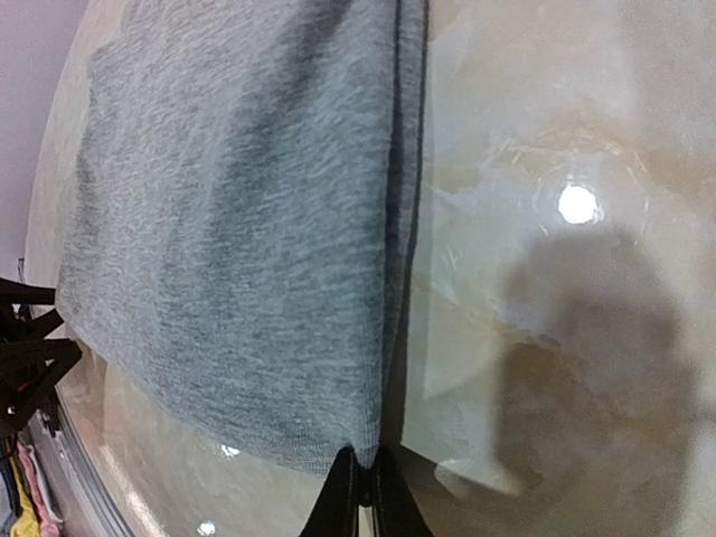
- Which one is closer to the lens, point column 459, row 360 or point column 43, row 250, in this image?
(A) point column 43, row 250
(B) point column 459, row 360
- (B)
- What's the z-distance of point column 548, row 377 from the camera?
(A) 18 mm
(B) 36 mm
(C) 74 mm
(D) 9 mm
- (C)
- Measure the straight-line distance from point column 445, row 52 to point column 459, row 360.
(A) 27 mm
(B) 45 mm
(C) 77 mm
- (C)
